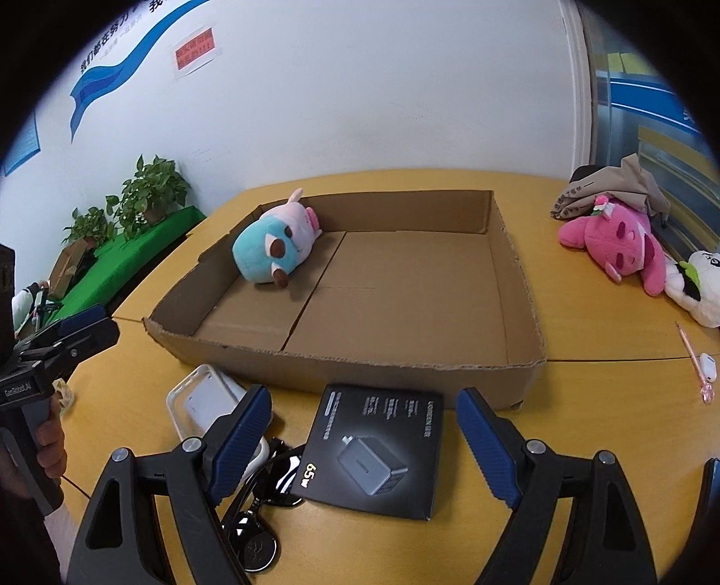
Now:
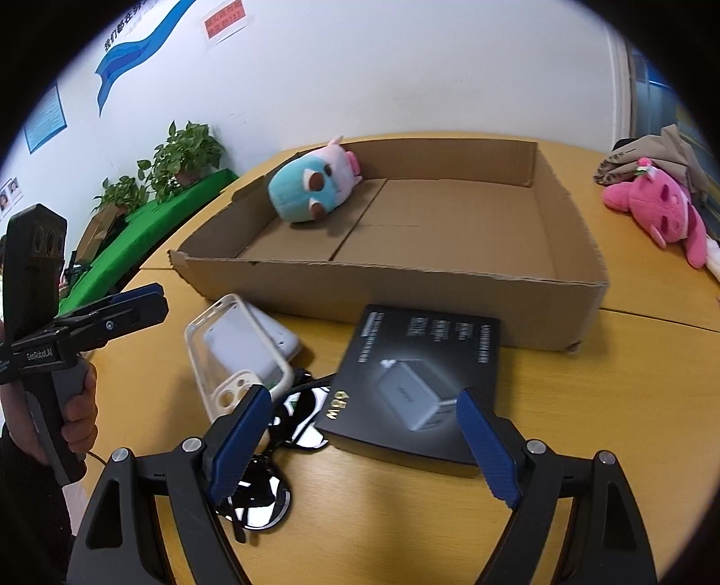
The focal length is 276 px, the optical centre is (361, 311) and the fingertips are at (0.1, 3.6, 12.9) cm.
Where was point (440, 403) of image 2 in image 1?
[391, 473]
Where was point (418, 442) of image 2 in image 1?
[375, 503]
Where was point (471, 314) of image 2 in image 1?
[419, 390]
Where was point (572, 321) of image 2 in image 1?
[511, 391]
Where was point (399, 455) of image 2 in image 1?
[361, 513]
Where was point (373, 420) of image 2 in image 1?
[337, 487]
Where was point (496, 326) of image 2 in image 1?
[440, 401]
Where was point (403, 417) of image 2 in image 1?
[362, 484]
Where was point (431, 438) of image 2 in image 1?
[385, 501]
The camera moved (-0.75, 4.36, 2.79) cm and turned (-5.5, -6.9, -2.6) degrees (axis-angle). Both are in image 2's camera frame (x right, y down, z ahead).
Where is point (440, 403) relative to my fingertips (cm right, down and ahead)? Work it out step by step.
In image 1: (391, 473)
Lens distortion: too large to triangulate
Depth by eye ≈ 13.9 cm
Right of the camera ≈ 4.3 cm
Down from the camera ≈ 5.0 cm
From the fingertips = (right, down, depth) − fingertips = (4.3, 5.0, 13.9) − (0.1, 3.6, 12.9) = (4.2, 1.4, 1.0) cm
Between the fingers? maybe
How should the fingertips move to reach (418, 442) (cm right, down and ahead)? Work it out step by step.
In image 1: (375, 503)
Lens distortion: too large to triangulate
Depth by eye ≈ 12.7 cm
Right of the camera ≈ 2.9 cm
Down from the camera ≈ 6.7 cm
From the fingertips = (right, down, depth) − fingertips = (2.9, 6.7, 12.7) − (0.1, 3.6, 12.9) = (2.8, 3.1, -0.2) cm
Between the fingers? no
